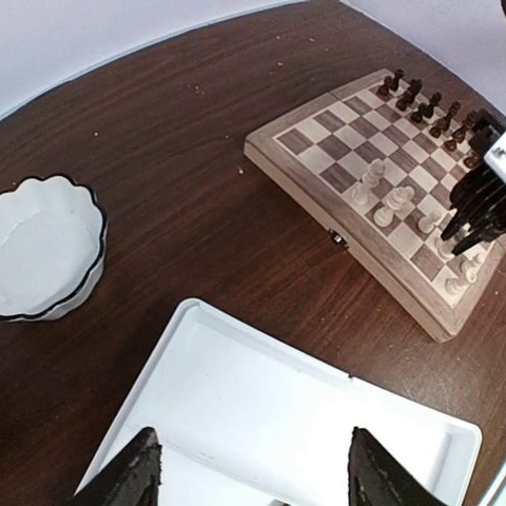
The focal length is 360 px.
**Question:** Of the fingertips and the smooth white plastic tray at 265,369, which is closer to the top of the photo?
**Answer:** the smooth white plastic tray at 265,369

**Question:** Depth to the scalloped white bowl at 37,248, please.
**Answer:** 29.4 cm

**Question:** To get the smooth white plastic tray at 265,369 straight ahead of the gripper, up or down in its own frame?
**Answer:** down

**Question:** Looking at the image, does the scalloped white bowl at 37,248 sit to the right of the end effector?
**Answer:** no

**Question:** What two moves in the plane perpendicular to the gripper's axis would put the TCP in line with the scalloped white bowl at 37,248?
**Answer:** left: 20.6 cm and down: 2.1 cm

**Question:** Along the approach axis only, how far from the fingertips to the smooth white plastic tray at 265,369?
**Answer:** 15.5 cm

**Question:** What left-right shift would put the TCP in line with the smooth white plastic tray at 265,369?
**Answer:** right: 0.8 cm

